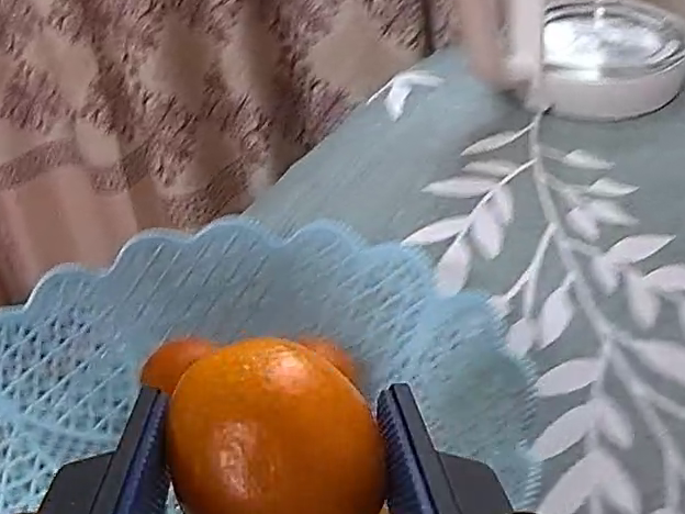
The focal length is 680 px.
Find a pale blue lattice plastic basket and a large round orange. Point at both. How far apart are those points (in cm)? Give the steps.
Pale blue lattice plastic basket: at (46, 391), depth ~ 26.9 cm
Large round orange: at (271, 440), depth ~ 10.2 cm
Difference across the image ~ 10.2 cm
Depth difference = 26.9 - 10.2 = 16.7 cm
Straight-line distance = sqrt(difference across the image**2 + depth difference**2) = sqrt(10.2**2 + 16.7**2) = 19.6 cm
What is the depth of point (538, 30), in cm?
41.1
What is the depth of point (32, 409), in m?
0.261
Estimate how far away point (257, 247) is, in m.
0.303
